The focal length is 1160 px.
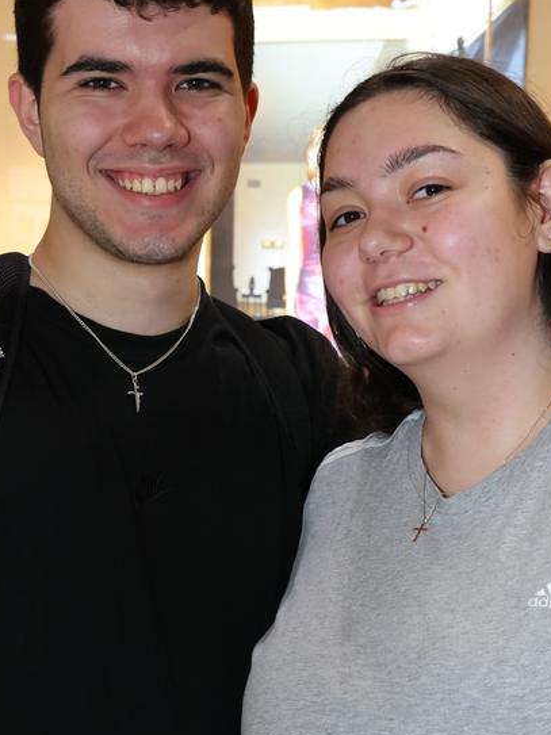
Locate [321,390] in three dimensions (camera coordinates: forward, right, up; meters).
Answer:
(2.09, 0.08, -0.04)

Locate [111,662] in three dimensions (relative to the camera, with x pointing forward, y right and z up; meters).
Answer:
(1.63, -0.23, -0.41)

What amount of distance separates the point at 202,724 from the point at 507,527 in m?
0.56

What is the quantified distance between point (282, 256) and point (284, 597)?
3.70m

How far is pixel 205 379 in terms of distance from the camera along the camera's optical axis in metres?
1.87

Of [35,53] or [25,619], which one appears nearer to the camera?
[25,619]

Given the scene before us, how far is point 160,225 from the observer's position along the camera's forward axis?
71.5 inches

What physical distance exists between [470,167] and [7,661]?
3.04 ft

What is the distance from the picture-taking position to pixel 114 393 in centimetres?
177

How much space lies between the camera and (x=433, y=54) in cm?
171

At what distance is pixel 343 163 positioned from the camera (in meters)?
1.67

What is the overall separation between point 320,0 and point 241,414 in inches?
145

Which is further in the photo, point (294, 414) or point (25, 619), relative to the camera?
point (294, 414)

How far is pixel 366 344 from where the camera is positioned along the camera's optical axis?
191 cm

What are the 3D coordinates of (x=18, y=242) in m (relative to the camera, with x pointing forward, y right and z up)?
(6.20, -1.36, 0.66)

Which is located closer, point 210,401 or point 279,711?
point 279,711

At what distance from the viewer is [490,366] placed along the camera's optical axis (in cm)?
157

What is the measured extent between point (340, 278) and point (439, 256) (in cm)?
18

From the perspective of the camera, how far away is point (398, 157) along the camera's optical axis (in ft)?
5.24

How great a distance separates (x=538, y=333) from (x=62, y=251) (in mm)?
761

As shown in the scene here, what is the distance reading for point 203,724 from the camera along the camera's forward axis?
1681mm
